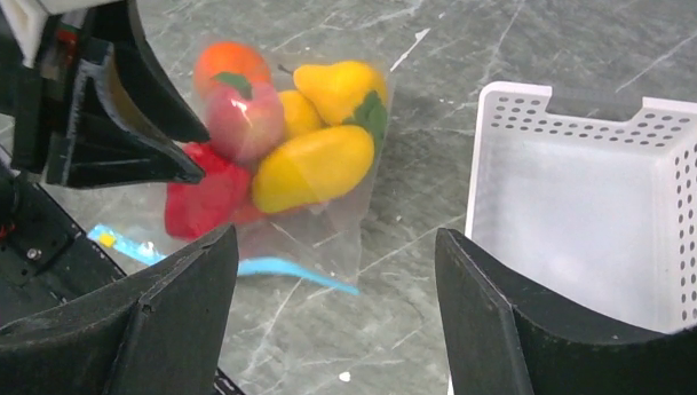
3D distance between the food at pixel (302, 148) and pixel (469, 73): 0.243 metres.
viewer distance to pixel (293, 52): 0.593 metres.
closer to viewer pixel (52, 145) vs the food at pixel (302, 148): Pixel (52, 145).
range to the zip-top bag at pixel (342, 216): 0.484 metres.
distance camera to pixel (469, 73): 0.559 metres.
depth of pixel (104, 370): 0.073 metres.
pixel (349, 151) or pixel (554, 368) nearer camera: Pixel (554, 368).
